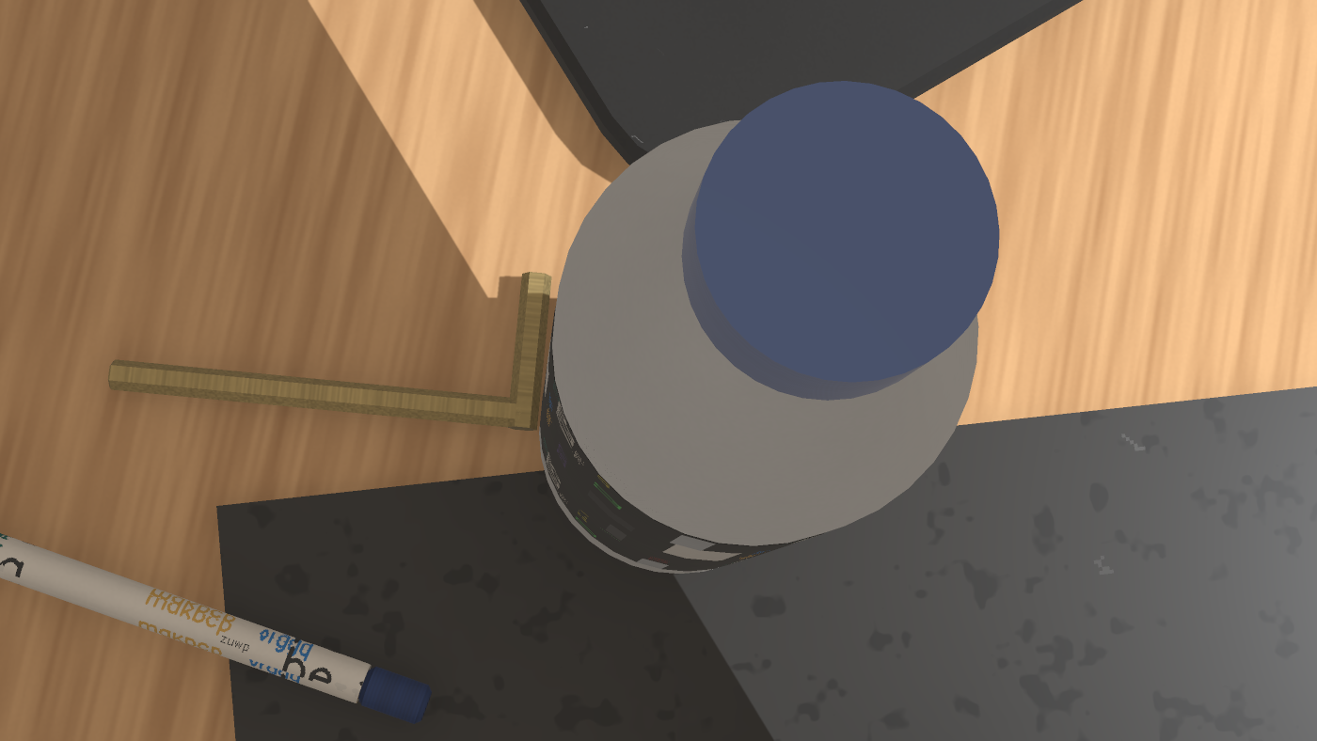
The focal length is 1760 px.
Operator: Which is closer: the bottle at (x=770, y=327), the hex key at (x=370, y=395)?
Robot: the bottle
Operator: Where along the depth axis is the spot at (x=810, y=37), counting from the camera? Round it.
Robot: 35 cm
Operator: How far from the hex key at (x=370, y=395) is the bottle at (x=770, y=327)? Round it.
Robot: 18 cm
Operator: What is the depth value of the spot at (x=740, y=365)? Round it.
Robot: 18 cm
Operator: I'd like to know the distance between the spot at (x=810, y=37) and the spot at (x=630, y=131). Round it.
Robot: 4 cm
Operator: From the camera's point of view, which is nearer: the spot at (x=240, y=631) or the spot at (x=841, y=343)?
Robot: the spot at (x=841, y=343)
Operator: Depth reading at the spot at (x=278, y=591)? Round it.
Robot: 33 cm
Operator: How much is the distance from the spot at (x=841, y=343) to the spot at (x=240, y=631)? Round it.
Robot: 19 cm
